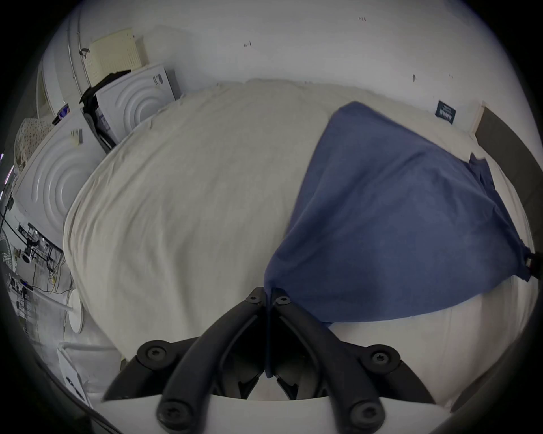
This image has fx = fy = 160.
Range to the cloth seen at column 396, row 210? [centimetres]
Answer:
Around 15.6 cm
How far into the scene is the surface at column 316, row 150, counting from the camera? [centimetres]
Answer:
Around 22.2 cm
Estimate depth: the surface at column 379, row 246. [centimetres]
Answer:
Around 13.9 cm
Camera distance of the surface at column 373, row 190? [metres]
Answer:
Around 0.172 m
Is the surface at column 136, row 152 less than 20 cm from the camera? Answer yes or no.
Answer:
No
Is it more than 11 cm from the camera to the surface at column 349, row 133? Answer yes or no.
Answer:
Yes
